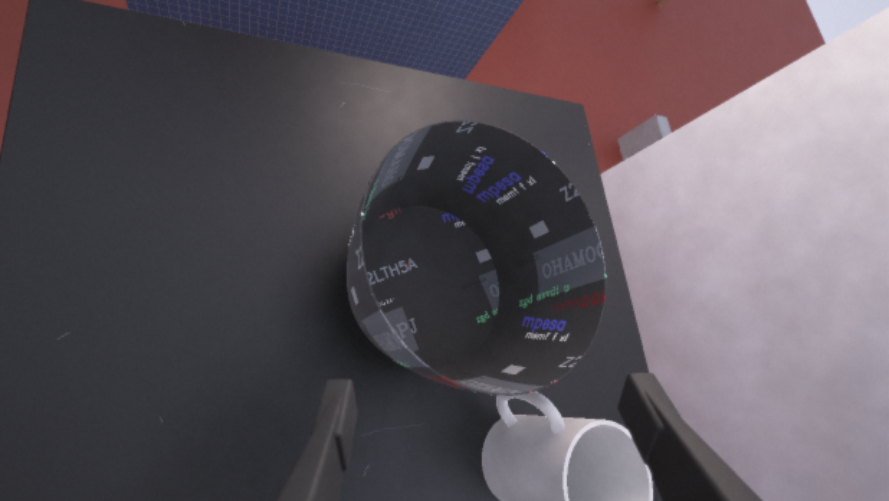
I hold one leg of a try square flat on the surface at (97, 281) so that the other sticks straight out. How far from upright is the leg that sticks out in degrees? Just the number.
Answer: 0
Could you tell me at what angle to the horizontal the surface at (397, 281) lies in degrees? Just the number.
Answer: 0
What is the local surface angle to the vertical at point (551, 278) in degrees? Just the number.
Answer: 9
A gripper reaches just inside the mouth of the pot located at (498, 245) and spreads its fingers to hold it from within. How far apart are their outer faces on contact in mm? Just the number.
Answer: 193
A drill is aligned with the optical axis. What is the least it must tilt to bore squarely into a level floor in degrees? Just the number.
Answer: 31
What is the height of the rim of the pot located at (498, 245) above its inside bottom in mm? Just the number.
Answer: 119
